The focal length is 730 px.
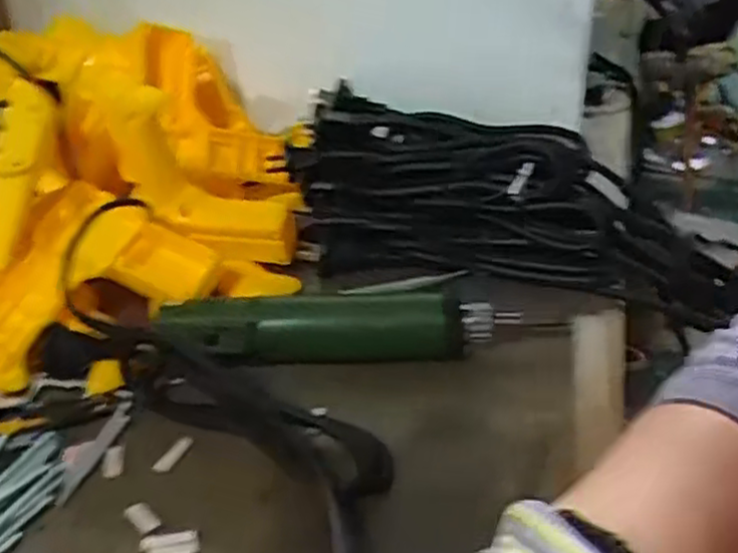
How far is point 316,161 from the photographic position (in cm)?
57.3

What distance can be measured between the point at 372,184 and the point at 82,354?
244 mm

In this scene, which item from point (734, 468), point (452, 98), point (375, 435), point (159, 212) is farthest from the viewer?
point (452, 98)

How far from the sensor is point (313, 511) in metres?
0.355

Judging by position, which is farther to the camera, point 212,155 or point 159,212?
point 212,155

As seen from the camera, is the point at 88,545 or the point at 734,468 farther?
the point at 88,545

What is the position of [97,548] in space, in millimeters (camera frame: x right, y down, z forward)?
(-127, 127, 335)

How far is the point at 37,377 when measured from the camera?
1.405ft

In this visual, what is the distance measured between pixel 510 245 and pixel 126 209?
0.875ft

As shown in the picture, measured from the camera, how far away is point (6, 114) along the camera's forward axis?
43.2 centimetres

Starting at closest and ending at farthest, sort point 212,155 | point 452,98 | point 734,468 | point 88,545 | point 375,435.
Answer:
point 734,468
point 88,545
point 375,435
point 212,155
point 452,98

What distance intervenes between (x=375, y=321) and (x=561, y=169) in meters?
0.208

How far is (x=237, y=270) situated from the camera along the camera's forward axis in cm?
52.9

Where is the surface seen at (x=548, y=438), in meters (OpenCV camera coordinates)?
(0.097, 0.087, 0.396)

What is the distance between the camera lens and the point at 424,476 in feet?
1.222

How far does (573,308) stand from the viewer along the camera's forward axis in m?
0.488

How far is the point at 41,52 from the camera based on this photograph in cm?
56.8

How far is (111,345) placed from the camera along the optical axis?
429 millimetres

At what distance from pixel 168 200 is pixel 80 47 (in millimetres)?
165

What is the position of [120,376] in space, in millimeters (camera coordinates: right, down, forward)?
(-145, 59, 423)

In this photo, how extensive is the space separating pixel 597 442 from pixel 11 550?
0.967 ft

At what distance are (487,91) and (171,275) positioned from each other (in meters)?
0.342

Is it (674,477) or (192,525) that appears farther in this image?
(192,525)
